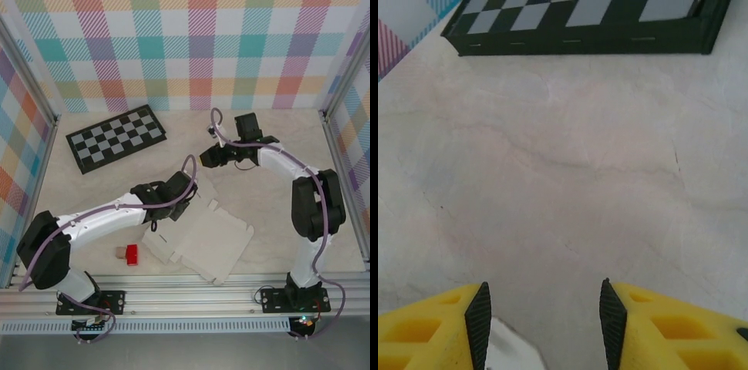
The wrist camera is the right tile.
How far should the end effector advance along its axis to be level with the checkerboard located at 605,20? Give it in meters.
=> 0.266
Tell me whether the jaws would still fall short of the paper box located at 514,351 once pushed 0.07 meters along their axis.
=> Yes.
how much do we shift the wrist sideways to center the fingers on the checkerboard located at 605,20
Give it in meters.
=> 0.061 to the right
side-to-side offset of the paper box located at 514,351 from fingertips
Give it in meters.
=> 0.023 to the left
